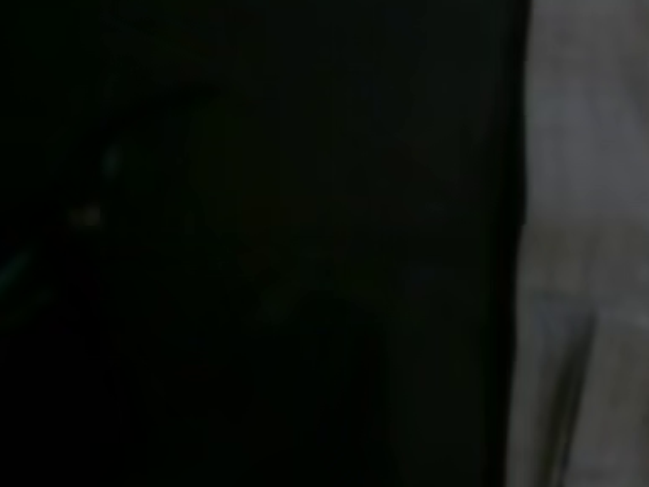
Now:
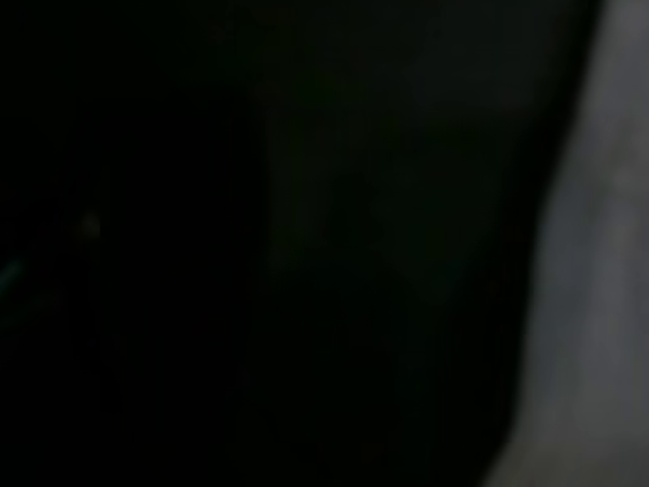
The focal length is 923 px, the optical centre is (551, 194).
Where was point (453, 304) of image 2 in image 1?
[475, 142]
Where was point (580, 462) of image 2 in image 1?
[579, 234]
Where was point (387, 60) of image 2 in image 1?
[409, 5]
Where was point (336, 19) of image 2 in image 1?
out of view
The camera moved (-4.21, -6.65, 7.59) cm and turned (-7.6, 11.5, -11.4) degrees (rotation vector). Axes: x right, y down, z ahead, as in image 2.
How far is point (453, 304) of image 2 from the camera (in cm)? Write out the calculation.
Match in image 1: (475, 142)
Lens distortion: small
With the camera's turn undone = (475, 142) rotated by (7.6, -11.5, 11.4) degrees = (306, -20)
Shift in y = -20 - 304 = -324 px
Pixels from centre = -20 - 194 = -214 px
Depth = (focal length * move down - pixels from centre * move ahead) / shift = (923 * (-6.65) - (-214) * 7.59) / (-324) = (-6137.95 - (-1624.26)) / (-324) = -4513.69 / (-324) = 13.9 cm
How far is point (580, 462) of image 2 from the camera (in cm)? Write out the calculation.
Match in image 1: (579, 234)
Lens distortion: small
With the camera's turn undone = (579, 234) rotated by (7.6, -11.5, 11.4) degrees = (397, 98)
Shift in y = 98 - 462 = -364 px
Pixels from centre = 98 - 194 = -96 px
Depth = (focal length * move down - pixels from centre * move ahead) / shift = (923 * (-6.65) - (-96) * 7.59) / (-364) = (-6137.95 - (-728.64)) / (-364) = -5409.31 / (-364) = 14.9 cm
